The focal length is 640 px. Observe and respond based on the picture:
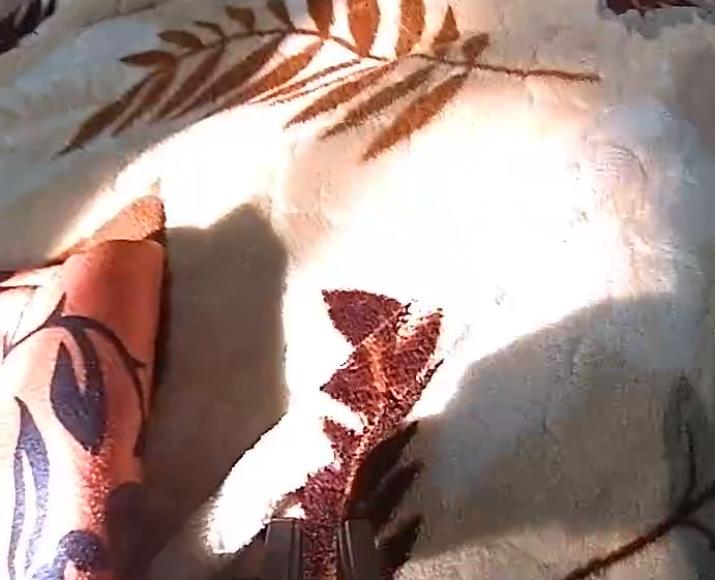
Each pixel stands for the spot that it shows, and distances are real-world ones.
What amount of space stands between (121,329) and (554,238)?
0.382 ft

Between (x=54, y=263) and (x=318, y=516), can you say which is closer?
(x=318, y=516)

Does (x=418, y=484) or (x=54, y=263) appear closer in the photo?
(x=418, y=484)

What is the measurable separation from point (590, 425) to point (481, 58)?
0.471ft

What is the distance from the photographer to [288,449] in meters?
0.15

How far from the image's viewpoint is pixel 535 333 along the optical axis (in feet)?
0.51

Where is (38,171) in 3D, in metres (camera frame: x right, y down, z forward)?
(-0.128, -0.052, 0.234)

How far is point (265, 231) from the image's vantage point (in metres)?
0.19

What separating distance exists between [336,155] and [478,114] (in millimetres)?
49

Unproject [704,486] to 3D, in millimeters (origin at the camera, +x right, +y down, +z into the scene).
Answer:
(83, 43, 129)

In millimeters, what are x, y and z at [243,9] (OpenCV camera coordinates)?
(-50, -133, 275)

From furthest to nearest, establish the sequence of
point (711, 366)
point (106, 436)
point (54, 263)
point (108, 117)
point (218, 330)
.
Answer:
point (108, 117) > point (54, 263) > point (218, 330) > point (711, 366) > point (106, 436)

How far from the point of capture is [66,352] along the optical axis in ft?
0.44

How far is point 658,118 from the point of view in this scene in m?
0.19

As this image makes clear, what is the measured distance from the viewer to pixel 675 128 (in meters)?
0.19

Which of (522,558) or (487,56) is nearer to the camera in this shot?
(522,558)

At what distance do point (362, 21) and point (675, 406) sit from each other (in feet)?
0.65

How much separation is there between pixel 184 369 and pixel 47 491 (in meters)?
0.06

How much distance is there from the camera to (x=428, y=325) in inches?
6.03

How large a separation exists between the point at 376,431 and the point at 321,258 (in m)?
0.06

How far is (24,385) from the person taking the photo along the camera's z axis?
0.13 m

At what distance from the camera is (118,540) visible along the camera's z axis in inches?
4.54

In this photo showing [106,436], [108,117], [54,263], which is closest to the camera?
[106,436]
